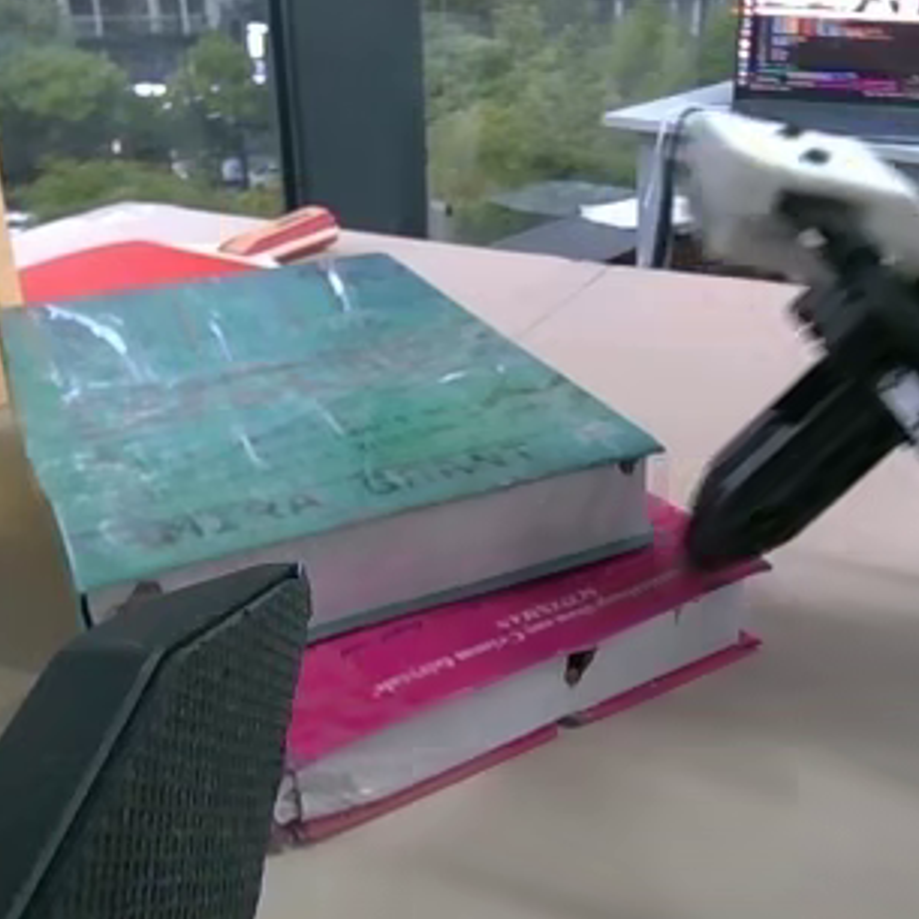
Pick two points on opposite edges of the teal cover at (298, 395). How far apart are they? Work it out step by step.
Real span ≈ 16.8 cm
Edge pixels: (29, 454), (518, 347)
Apparent span = √((518 − 29)² + (454 − 347)²) = 501 px
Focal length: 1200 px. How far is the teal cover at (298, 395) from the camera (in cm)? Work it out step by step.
Distance = focal length × real span / apparent span = 1200 × 16.8 / 501 = 40.2 cm
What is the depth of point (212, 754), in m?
0.080
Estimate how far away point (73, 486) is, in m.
0.332
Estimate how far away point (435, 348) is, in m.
0.439
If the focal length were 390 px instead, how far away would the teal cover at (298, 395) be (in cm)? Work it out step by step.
Distance = focal length × real span / apparent span = 390 × 16.8 / 501 = 13.1 cm
